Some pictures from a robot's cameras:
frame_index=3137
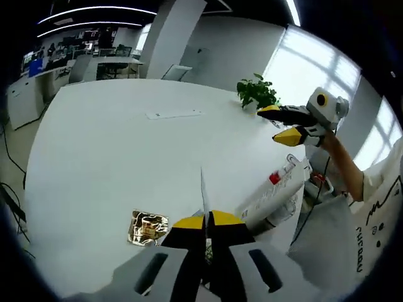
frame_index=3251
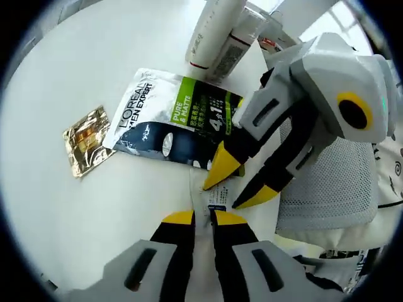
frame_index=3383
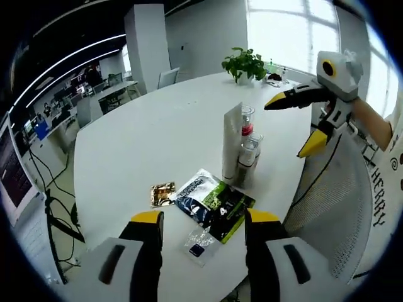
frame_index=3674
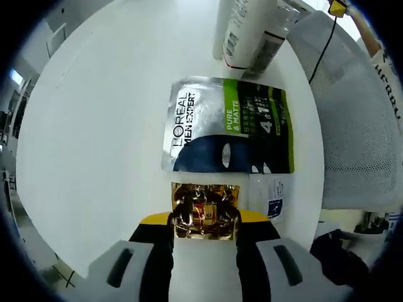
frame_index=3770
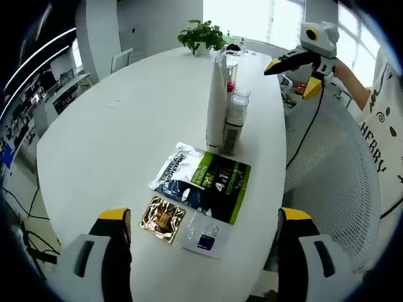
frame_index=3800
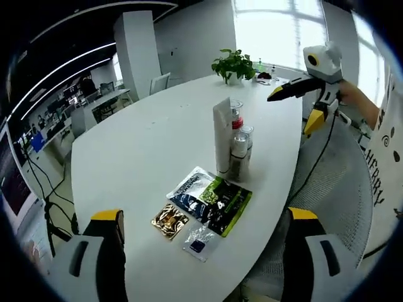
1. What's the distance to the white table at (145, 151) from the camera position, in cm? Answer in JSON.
{"answer_cm": 43.1}
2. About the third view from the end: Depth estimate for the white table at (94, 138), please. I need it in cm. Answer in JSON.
{"answer_cm": 13.3}
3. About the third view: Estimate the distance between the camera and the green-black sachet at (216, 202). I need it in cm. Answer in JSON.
{"answer_cm": 27.0}
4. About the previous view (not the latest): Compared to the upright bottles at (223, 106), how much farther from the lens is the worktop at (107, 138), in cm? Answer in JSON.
{"answer_cm": 11.9}
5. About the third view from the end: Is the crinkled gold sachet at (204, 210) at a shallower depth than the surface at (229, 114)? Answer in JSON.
{"answer": true}
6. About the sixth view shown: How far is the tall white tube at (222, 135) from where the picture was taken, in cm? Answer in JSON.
{"answer_cm": 22.6}
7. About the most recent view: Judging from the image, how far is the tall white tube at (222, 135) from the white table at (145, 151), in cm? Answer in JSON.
{"answer_cm": 31.4}
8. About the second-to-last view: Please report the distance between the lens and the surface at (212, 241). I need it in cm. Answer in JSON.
{"answer_cm": 16.8}
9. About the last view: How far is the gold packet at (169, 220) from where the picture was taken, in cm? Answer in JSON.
{"answer_cm": 24.4}
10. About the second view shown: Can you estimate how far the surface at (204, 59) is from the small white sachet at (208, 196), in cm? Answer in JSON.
{"answer_cm": 15.0}
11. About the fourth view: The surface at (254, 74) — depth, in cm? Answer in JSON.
{"answer_cm": 14.9}
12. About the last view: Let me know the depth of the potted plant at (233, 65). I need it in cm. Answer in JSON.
{"answer_cm": 87.4}
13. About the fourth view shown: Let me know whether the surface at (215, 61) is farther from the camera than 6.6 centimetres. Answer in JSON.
{"answer": true}
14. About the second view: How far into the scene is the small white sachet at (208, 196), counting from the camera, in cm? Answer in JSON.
{"answer_cm": 13.0}
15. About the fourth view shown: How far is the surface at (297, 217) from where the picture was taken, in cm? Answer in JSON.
{"answer_cm": 13.2}
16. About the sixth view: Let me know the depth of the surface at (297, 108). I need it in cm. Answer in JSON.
{"answer_cm": 61.3}
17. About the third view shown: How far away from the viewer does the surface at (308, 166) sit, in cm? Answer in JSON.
{"answer_cm": 30.3}
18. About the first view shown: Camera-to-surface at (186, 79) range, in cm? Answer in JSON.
{"answer_cm": 312.7}
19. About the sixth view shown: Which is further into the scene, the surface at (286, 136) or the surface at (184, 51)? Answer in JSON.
{"answer": "surface at (184, 51)"}
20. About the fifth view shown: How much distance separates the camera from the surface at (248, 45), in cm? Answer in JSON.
{"answer_cm": 165.8}
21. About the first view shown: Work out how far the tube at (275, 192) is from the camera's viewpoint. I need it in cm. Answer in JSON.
{"answer_cm": 14.8}
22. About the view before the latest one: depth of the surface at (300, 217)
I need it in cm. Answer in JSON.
{"answer_cm": 7.0}
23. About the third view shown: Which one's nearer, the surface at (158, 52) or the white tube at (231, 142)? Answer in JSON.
{"answer": "white tube at (231, 142)"}
